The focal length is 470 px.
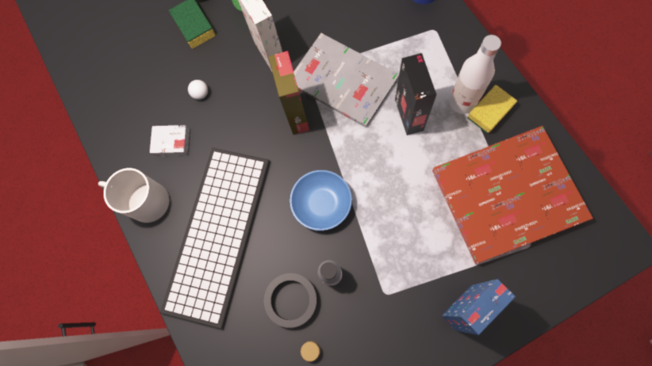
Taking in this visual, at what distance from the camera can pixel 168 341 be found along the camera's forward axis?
1.68m

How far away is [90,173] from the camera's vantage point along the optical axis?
1.87 m

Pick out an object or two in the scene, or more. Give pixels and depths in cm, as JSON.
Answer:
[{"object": "sponge", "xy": [192, 22], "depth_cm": 108.9}, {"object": "ball", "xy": [197, 89], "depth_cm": 103.7}, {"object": "book", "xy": [344, 79], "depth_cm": 104.8}, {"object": "box", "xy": [510, 194], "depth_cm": 94.2}]

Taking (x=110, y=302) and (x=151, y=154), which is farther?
(x=110, y=302)

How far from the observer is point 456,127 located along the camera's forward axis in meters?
1.01

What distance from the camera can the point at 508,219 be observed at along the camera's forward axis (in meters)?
0.93

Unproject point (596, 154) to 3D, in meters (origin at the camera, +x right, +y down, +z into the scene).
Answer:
(1.004, -0.108, 1.759)

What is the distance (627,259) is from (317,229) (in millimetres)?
606

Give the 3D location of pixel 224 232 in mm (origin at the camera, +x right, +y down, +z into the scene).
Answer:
(-209, 102, 971)

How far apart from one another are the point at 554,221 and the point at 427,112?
1.071 feet

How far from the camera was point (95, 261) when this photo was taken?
1778 mm

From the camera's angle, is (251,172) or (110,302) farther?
(110,302)

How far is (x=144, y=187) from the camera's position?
3.356ft

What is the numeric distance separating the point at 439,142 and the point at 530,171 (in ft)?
0.62

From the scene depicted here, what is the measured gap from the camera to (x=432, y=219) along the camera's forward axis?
3.172ft

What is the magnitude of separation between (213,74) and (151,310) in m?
1.02

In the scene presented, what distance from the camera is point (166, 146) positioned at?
1021mm

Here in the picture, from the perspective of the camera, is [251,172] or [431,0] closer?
[251,172]
